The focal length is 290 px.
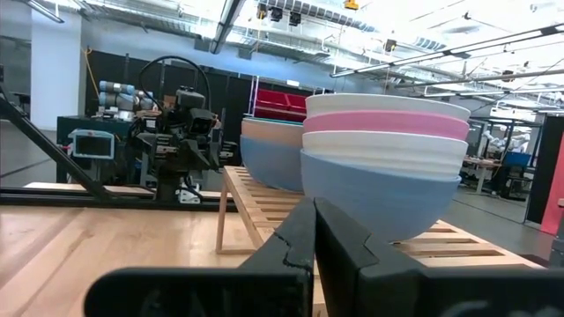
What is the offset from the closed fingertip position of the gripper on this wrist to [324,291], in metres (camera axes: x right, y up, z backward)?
(0.002, -0.021, 0.023)

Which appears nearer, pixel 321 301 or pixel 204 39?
pixel 321 301

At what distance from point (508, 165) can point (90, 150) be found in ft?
23.263

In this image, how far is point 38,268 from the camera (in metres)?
0.420

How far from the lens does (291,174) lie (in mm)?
368

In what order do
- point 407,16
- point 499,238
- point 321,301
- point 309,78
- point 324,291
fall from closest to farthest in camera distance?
point 324,291 → point 321,301 → point 499,238 → point 407,16 → point 309,78

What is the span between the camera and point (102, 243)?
1.682 feet

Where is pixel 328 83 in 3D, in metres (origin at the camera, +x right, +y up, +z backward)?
(0.914, 1.556, -5.737)

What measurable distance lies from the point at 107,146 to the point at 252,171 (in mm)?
2474

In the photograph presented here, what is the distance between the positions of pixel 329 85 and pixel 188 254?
5.590m

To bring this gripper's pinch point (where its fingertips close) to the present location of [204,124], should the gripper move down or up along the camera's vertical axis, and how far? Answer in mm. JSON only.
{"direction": "up", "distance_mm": 97}

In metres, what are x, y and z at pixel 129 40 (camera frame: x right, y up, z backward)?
(-2.834, 2.227, -5.218)

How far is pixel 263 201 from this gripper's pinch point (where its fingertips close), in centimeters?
24.2

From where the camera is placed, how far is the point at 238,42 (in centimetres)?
537.2

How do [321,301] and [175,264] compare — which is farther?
[175,264]

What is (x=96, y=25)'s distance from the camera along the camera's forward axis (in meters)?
5.106

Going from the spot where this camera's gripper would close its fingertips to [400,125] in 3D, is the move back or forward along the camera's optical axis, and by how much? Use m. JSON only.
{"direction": "forward", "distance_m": 0.096}

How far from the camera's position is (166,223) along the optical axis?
0.641 m

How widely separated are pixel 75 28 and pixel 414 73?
6324 millimetres

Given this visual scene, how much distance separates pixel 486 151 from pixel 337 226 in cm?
717.6

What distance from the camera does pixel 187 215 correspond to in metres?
0.706

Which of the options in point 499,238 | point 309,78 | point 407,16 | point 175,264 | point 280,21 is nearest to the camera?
point 175,264

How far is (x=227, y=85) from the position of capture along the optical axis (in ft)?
15.362

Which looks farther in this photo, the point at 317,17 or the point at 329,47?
the point at 329,47

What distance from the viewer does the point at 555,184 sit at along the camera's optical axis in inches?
155.69

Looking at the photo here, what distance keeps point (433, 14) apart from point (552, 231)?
3.628 metres

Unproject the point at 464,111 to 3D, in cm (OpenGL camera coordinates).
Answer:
(14.3, 3.8, -22.1)
